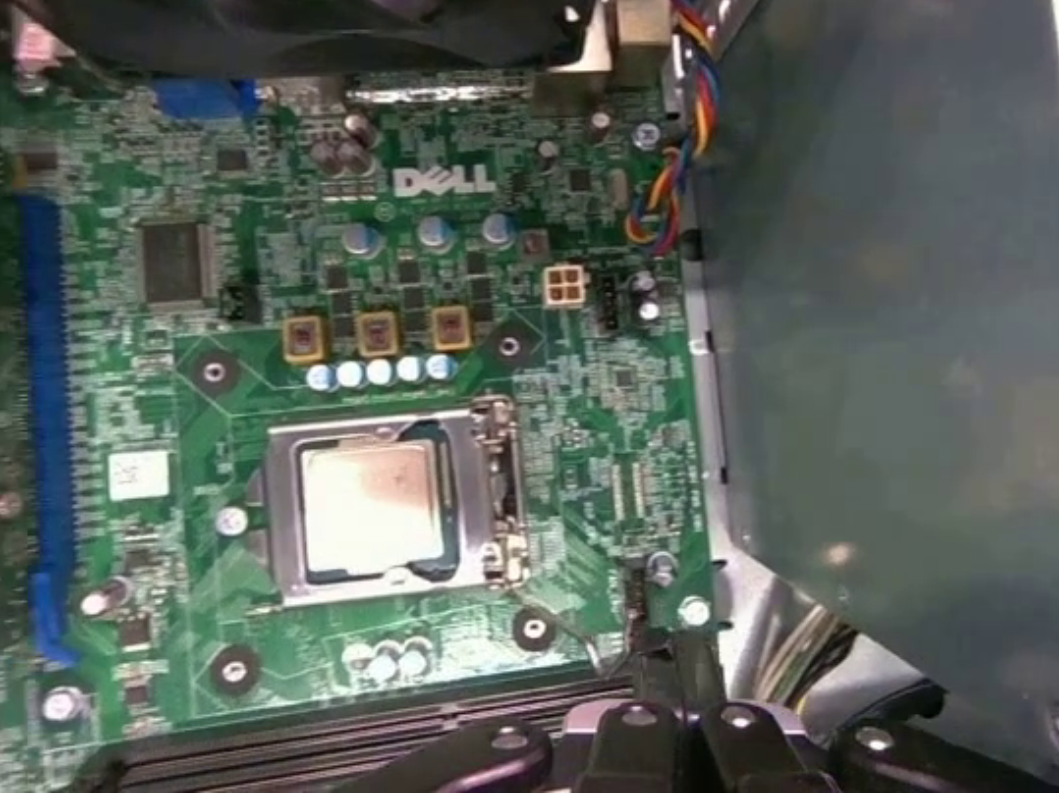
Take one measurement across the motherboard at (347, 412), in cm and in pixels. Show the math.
True span ~ 15.8 cm
Endpoints: (340, 98), (354, 703)
Span in pixels = sqrt((354 - 340)**2 + (703 - 98)**2) = 605 px
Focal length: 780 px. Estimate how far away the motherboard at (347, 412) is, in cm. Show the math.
Distance from the camera = focal length * true span / span in pixels = 780 * 15.8 / 605 = 20.4 cm
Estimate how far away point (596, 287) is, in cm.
21.2
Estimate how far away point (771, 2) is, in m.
0.159
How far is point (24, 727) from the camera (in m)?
0.185
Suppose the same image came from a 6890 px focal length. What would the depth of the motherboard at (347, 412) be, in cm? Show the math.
Distance from the camera = focal length * true span / span in pixels = 6890 * 15.8 / 605 = 179.9 cm
